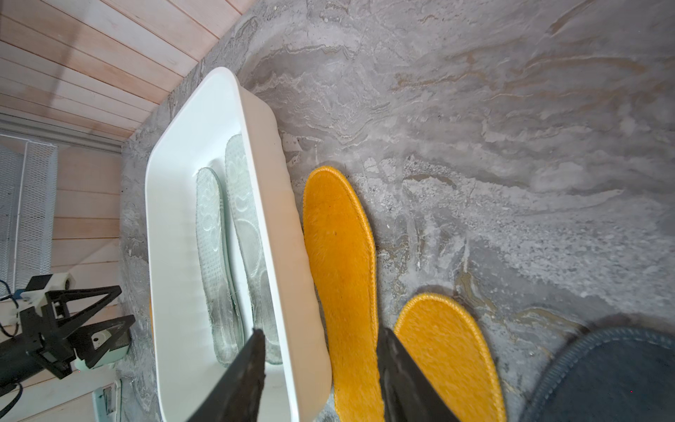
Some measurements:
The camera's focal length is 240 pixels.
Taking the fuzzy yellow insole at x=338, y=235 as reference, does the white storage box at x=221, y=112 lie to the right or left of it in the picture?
left
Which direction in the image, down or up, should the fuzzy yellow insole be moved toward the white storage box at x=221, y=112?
up
